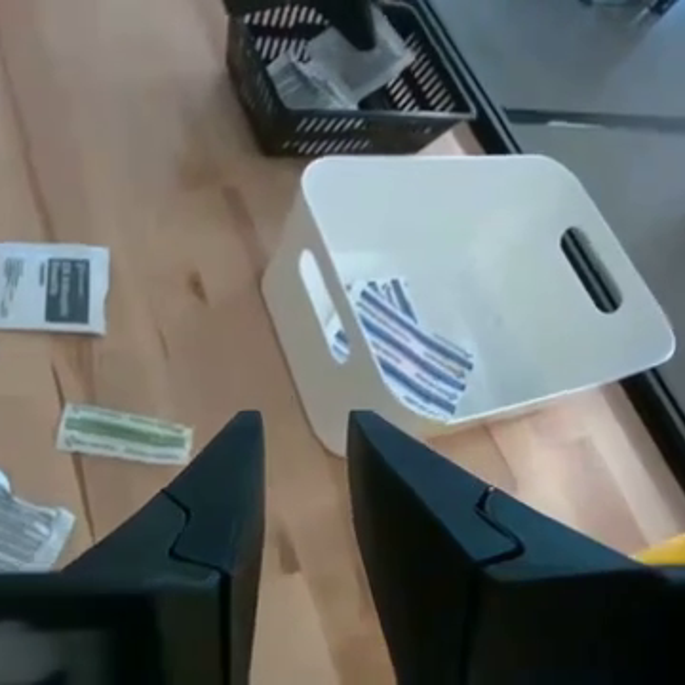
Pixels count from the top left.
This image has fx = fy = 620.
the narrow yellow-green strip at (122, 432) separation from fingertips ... 7.6 inches
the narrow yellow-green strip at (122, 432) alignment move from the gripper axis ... left by 2.9 inches, down by 3.4 inches
